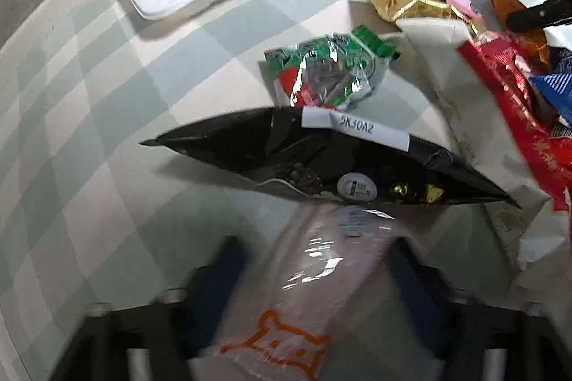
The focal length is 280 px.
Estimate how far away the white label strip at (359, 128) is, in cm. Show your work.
Actual size ≈ 4.0 cm
Opposite edges: (302, 114), (409, 140)
Size in pixels = √((409 - 302)² + (140 - 114)²) = 110 px
Depth = focal length × actual size / size in pixels = 280 × 4.0 / 110 = 10.2 cm
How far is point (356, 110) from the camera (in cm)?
14.7
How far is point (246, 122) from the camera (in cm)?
9.7
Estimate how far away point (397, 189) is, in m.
0.103
